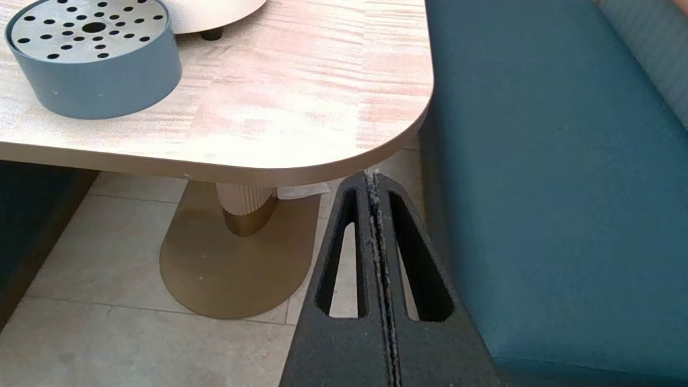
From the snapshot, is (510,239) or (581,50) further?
(581,50)

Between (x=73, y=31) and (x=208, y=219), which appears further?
(x=208, y=219)

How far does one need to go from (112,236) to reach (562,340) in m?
1.049

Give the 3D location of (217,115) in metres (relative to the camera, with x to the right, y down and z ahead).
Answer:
(-0.104, -0.063, 0.353)

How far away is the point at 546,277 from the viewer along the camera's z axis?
0.636 metres

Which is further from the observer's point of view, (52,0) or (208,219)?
(208,219)

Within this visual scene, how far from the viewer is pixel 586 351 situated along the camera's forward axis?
576 mm

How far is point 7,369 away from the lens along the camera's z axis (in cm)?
87.5

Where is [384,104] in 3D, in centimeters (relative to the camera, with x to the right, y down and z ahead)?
(3.4, -7.6, 38.1)

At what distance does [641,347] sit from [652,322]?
4.4cm

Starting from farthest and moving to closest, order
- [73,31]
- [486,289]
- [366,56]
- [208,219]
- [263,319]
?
[208,219] → [263,319] → [486,289] → [366,56] → [73,31]

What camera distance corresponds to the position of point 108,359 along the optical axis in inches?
35.75

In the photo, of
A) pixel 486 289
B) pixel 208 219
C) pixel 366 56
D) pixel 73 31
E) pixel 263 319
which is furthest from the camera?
pixel 208 219

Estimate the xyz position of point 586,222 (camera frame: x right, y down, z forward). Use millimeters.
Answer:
(388, 47, 707)

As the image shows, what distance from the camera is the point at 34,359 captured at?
892 millimetres

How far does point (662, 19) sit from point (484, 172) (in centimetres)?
68.5

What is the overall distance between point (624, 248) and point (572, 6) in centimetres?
83.5

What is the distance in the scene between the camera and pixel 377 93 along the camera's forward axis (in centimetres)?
39.3

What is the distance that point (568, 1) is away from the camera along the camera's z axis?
124.4 cm

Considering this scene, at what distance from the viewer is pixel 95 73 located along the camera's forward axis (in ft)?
1.013

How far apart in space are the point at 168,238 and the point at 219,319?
11.16 inches

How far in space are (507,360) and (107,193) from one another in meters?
1.112

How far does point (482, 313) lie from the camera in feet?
2.025
